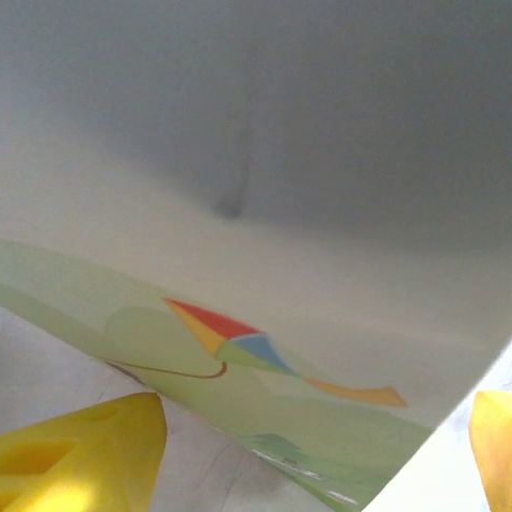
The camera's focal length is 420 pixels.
**The bag located at 329,160 — how much sideways and how much up or down to line up?
(A) 0 millimetres right, 65 millimetres up (B) 0 millimetres right, 65 millimetres down**
A

